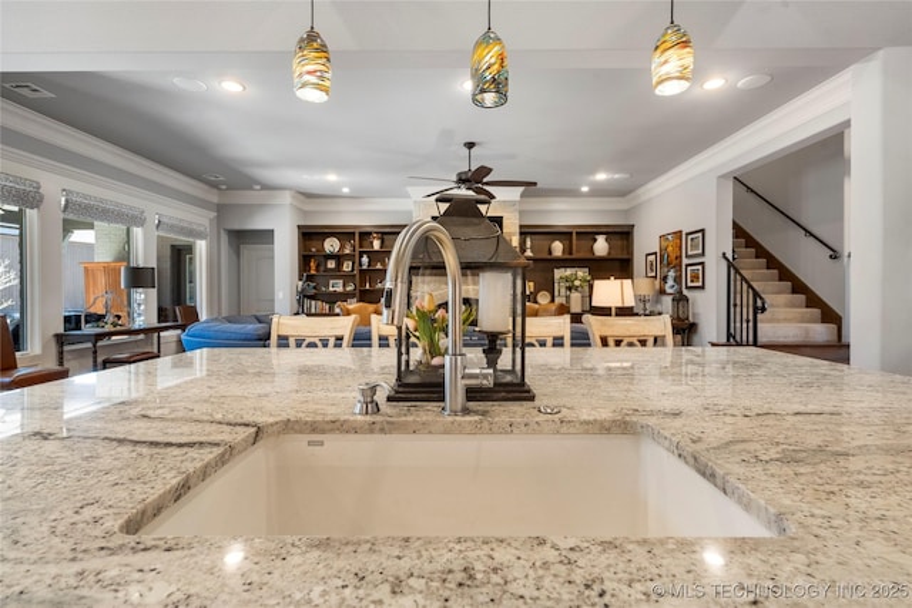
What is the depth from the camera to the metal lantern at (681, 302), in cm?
547.7
